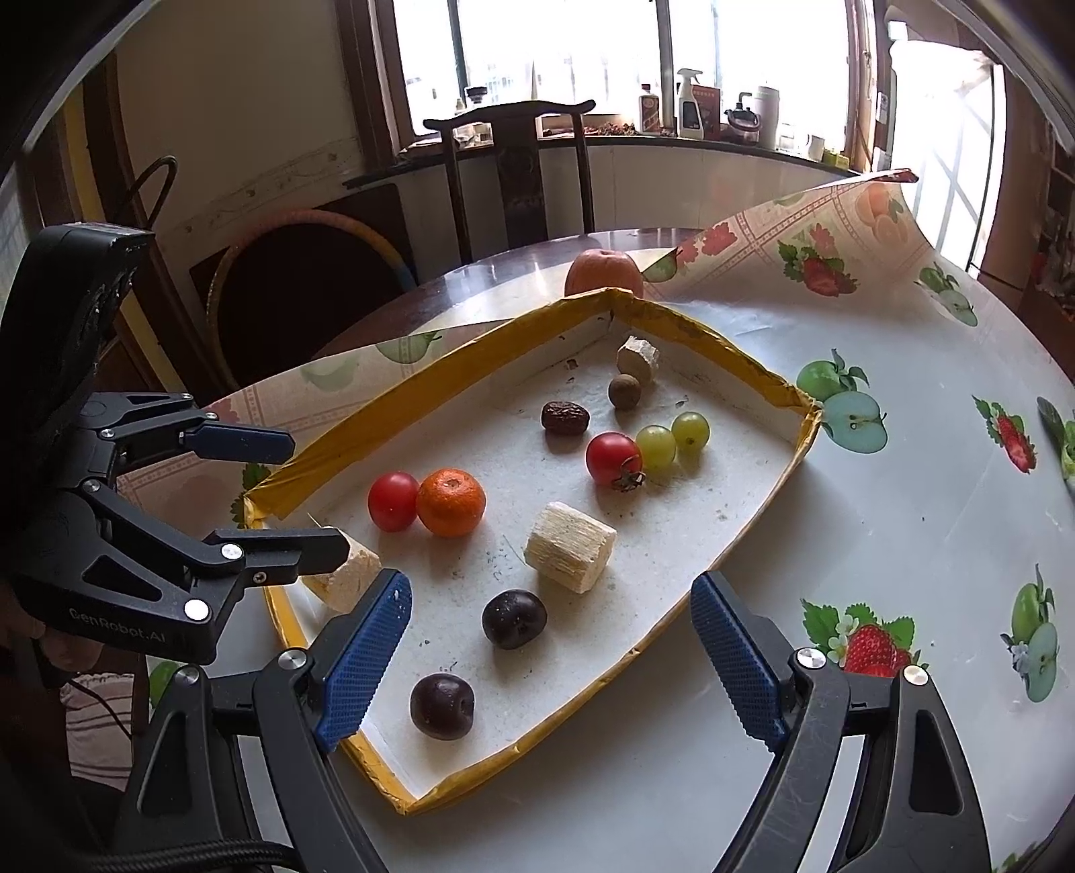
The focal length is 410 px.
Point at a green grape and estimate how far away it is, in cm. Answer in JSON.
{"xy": [655, 440], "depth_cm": 22.7}
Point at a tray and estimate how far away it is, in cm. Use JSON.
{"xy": [471, 410], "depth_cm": 27.7}
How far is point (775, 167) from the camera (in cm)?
98.8
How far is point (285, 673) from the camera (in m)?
0.064
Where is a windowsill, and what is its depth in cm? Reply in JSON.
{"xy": [427, 156], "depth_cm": 88.1}
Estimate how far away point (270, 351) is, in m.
1.197
